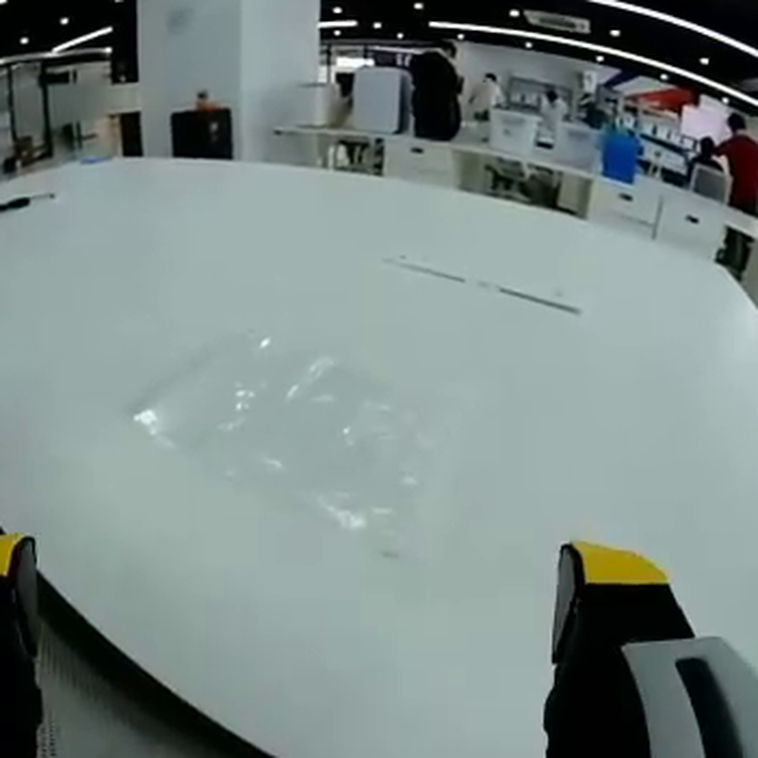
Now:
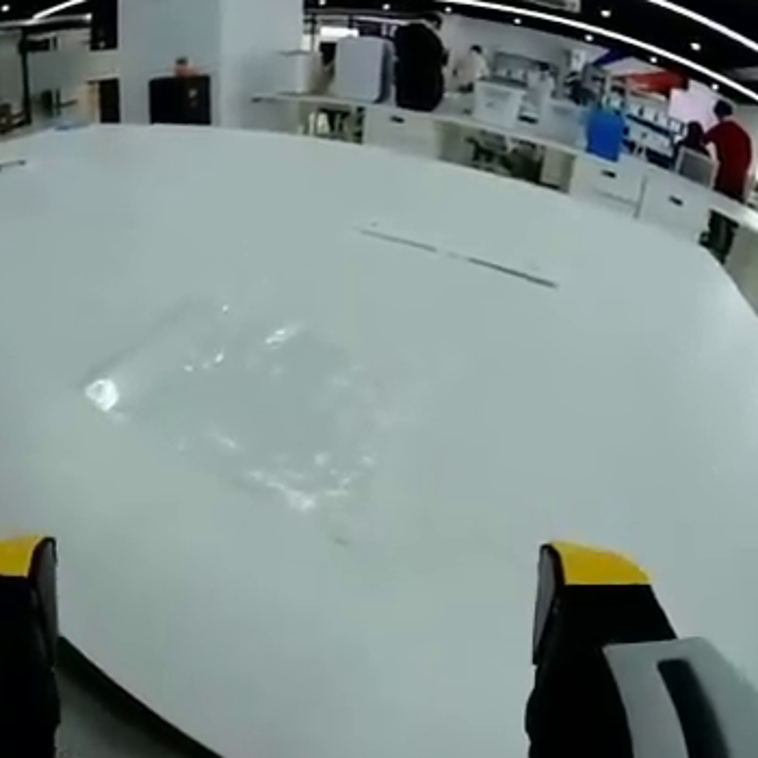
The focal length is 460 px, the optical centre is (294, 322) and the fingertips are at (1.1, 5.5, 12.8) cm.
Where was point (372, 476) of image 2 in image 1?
[411, 495]
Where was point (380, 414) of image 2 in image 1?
[416, 438]
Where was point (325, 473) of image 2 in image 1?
[364, 493]
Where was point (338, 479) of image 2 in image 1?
[376, 498]
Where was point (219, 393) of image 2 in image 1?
[259, 419]
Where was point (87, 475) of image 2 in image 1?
[132, 498]
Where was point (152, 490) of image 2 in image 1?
[196, 511]
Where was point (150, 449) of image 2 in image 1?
[192, 473]
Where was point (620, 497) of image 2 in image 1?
[641, 505]
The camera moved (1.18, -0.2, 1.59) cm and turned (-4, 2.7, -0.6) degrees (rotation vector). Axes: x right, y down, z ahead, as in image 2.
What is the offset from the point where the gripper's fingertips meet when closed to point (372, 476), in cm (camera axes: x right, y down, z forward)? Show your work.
In image 1: (411, 495)
Lens distortion: too large to triangulate
Depth ≈ 28.0 cm
Right of the camera ≈ 5.0 cm
Down from the camera ≈ 9.9 cm
From the fingertips = (right, down, depth) - fingertips = (5.0, 9.9, 28.0) - (1.1, 5.5, 12.8) = (3.9, 4.4, 15.2) cm
Would the fingertips close on that exact spot? no
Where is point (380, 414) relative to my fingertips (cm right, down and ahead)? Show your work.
In image 1: (416, 438)
Lens distortion: too large to triangulate
Depth ≈ 32.9 cm
Right of the camera ≈ 6.3 cm
Down from the camera ≈ 6.8 cm
From the fingertips = (right, down, depth) - fingertips = (6.3, 6.8, 32.9) - (1.1, 5.5, 12.8) = (5.2, 1.3, 20.1) cm
Would the fingertips close on that exact spot? no
